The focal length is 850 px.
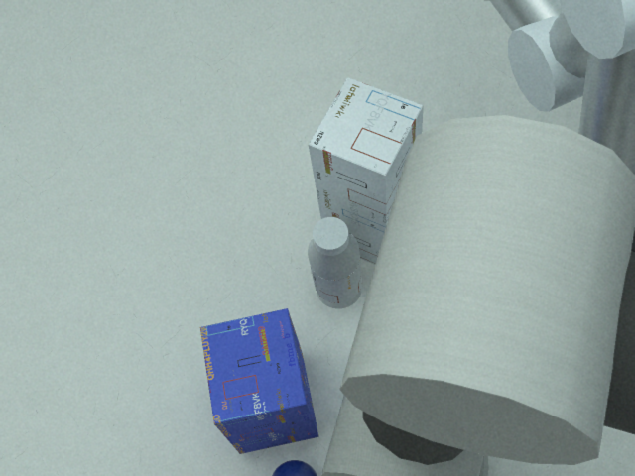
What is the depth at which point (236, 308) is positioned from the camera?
32.03 inches

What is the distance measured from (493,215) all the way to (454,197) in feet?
0.057

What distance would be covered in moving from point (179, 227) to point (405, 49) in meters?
0.315

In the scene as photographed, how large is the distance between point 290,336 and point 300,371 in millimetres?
29

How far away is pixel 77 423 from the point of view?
0.778 metres

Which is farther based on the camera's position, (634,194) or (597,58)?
(597,58)

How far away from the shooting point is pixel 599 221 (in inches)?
12.17

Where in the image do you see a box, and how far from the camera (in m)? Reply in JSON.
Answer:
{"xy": [258, 382], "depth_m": 0.656}

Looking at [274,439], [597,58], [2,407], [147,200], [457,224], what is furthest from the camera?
[147,200]

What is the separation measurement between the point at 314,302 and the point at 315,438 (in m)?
0.129

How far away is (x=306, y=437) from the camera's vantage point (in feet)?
2.450

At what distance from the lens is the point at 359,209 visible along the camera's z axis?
72.6cm

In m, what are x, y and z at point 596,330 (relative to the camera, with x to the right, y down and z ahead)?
(0.099, 0.033, 0.300)

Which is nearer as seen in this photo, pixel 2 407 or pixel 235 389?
pixel 235 389

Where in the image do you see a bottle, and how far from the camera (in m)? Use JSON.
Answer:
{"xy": [335, 264], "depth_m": 0.720}

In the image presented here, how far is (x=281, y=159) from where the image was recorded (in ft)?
2.888

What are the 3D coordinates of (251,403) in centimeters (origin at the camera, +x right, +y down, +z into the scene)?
(-5.1, 12.7, 64.9)

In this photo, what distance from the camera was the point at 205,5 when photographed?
38.42 inches

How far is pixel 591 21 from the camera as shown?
1.402ft
